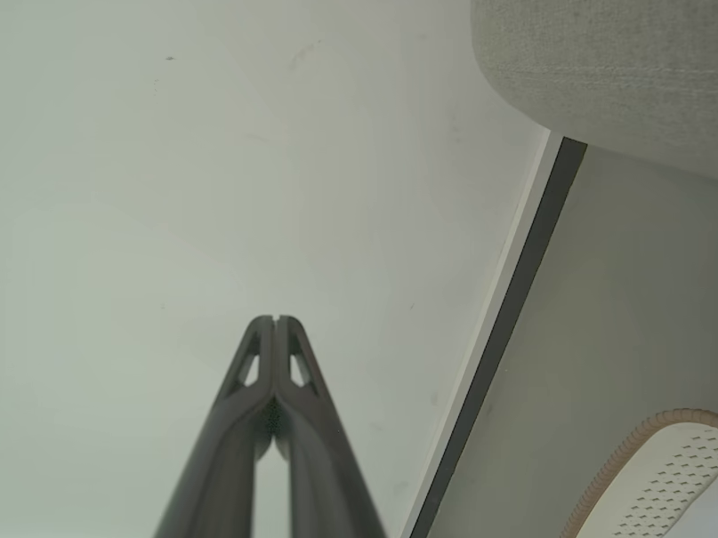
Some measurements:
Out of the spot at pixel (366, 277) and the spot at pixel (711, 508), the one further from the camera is the spot at pixel (366, 277).
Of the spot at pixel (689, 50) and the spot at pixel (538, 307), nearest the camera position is the spot at pixel (689, 50).
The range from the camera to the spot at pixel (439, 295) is 0.78 metres.
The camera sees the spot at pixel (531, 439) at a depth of 0.77 metres.
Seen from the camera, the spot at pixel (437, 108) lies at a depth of 0.64 metres.
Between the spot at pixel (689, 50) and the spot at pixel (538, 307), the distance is 0.63 metres.
